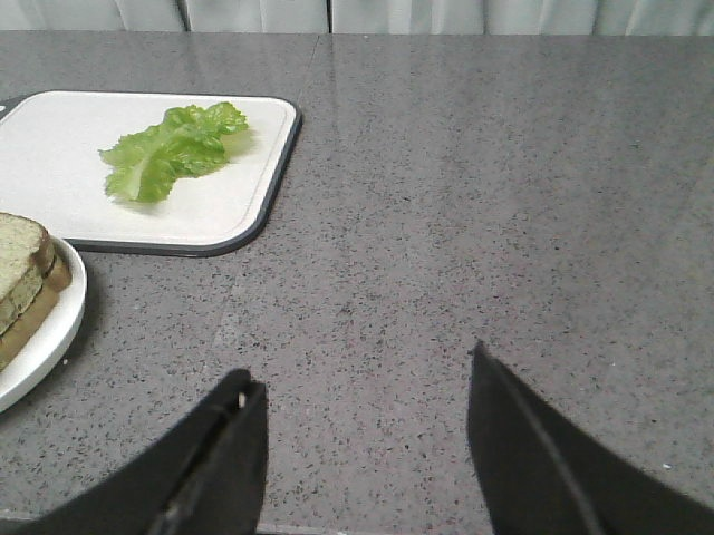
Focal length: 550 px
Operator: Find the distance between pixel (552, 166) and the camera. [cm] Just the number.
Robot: 49.3
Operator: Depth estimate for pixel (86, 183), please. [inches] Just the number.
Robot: 19.1
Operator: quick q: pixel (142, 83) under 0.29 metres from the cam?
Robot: no
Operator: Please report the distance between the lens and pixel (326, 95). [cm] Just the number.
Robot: 60.6
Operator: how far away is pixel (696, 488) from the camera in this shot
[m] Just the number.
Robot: 0.282
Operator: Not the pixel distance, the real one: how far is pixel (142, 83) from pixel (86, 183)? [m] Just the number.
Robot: 0.205
